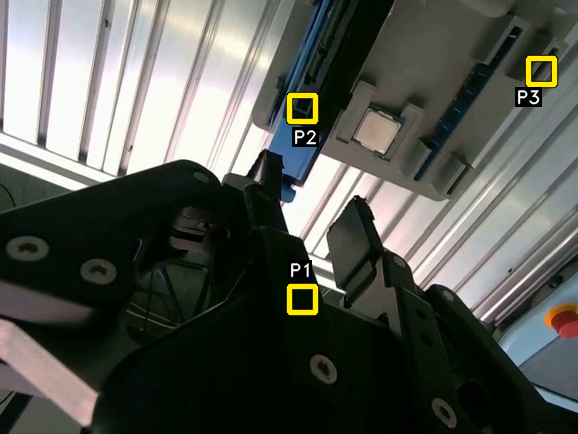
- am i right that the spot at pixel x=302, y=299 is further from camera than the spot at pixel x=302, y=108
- No.
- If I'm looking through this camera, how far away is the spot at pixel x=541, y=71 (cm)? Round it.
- 27 centimeters.
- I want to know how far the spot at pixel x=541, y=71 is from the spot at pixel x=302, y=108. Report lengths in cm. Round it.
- 22 centimeters.
